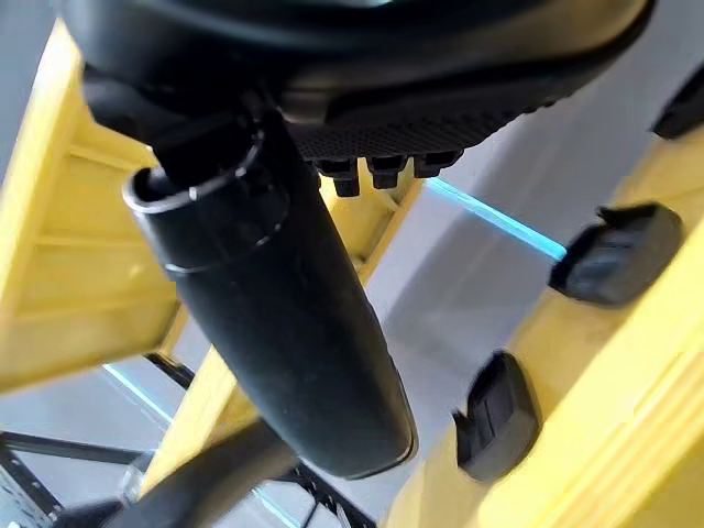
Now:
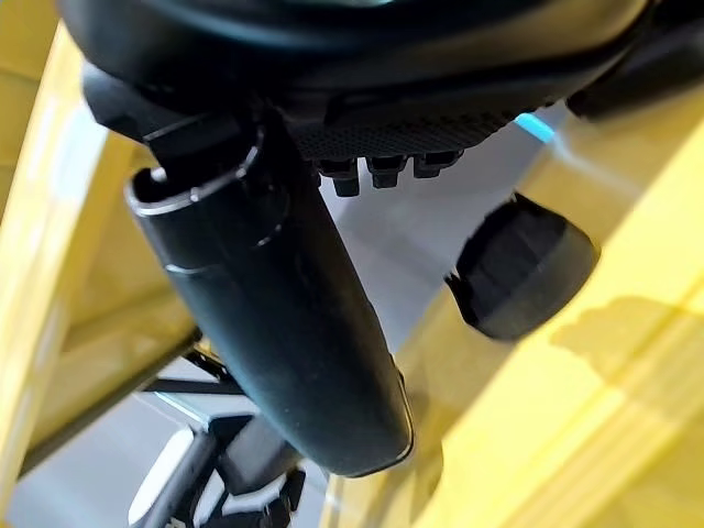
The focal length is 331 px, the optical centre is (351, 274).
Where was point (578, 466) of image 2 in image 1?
out of view
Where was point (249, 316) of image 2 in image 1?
on the gripper
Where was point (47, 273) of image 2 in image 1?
[195, 437]
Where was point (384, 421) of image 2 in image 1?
on the gripper
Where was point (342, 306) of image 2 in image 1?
on the gripper
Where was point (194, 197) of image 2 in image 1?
on the gripper
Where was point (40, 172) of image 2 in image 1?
[199, 381]
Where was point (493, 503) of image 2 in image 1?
out of view
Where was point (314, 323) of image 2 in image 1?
on the gripper
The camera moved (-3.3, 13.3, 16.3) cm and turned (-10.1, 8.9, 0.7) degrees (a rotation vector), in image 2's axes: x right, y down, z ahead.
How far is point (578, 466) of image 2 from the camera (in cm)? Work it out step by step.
Match in image 1: out of view, so can't triangulate
Depth ≈ 21.5 cm
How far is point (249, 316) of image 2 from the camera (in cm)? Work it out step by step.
Match in image 1: it moves with the camera, so can't triangulate
Depth ≈ 6.3 cm
